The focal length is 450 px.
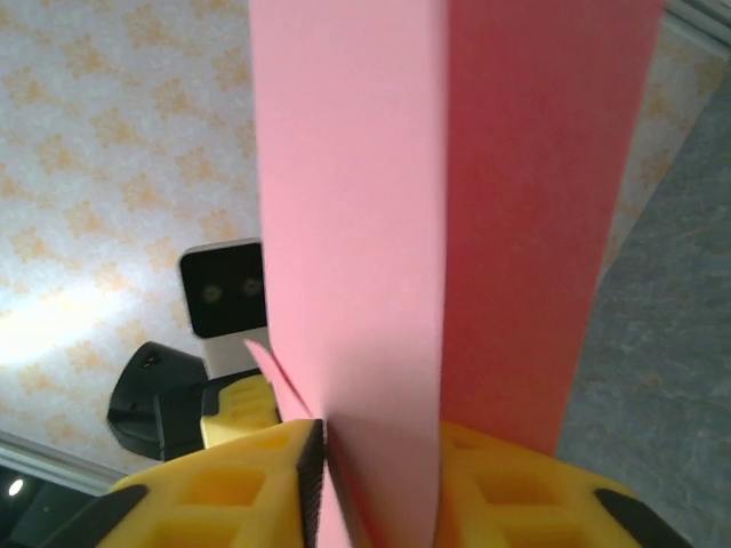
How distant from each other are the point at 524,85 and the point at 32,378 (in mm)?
886

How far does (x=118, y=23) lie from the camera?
0.596 meters

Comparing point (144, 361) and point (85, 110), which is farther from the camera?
point (85, 110)

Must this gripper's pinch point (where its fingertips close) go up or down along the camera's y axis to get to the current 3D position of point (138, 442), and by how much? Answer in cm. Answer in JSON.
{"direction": "down", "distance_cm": 7.3}

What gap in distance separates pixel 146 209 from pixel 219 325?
530mm

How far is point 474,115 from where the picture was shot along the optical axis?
0.062m

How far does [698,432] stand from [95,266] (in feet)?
2.559

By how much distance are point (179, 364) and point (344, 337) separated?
22.3cm

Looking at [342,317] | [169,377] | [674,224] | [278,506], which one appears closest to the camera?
[278,506]

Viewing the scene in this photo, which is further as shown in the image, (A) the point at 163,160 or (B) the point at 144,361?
(A) the point at 163,160

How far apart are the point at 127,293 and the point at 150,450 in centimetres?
47.2

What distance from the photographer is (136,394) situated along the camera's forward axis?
0.257 m

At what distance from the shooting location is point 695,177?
53.5cm

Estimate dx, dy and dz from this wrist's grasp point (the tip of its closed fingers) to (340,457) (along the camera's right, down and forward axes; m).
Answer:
(-0.007, 0.005, 0.002)

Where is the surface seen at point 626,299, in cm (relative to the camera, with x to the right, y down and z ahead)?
(32.4, 3.7, 56.1)

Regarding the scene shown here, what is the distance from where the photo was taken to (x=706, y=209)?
500mm

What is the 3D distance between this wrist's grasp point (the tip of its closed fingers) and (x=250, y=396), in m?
0.089

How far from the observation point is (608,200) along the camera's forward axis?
0.237 feet

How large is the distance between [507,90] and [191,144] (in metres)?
0.655

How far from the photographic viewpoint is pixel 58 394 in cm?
72.2

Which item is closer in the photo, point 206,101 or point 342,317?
point 342,317

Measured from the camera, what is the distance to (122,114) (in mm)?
623

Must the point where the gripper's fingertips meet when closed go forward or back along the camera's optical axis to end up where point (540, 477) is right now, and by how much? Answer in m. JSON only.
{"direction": "back", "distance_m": 0.026}

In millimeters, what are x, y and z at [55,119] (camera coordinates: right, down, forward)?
(-442, -212, 621)

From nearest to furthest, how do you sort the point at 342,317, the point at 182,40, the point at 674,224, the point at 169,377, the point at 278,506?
the point at 278,506 → the point at 342,317 → the point at 169,377 → the point at 674,224 → the point at 182,40

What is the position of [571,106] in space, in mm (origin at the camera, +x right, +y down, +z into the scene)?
(29, -24, 65)

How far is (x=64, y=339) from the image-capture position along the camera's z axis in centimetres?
69.9
